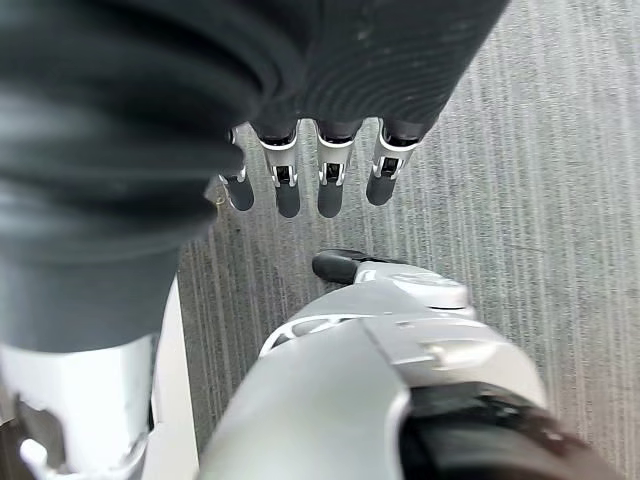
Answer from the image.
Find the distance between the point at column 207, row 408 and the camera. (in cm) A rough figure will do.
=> 69 cm.
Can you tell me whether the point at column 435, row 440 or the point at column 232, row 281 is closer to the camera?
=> The point at column 435, row 440.
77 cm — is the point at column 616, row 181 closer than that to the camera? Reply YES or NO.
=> YES.
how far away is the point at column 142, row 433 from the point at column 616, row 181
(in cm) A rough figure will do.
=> 72 cm.
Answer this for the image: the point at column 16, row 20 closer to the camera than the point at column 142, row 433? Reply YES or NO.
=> YES.
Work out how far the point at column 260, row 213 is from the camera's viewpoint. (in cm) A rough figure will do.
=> 64 cm.
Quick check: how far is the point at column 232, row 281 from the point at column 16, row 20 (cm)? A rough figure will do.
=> 64 cm.
